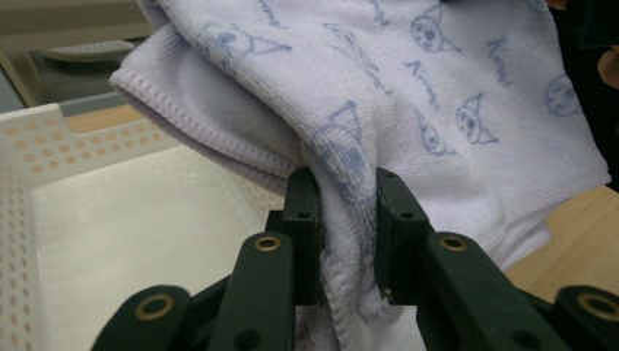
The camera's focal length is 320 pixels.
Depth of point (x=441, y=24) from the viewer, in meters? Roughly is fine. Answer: 0.17 meters
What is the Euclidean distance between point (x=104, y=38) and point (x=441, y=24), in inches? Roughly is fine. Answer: 56 inches
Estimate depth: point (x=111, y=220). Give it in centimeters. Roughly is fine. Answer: 32 centimeters
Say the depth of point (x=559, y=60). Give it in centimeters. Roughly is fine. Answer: 18 centimeters
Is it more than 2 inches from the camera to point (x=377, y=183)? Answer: yes
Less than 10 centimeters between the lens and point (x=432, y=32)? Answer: no
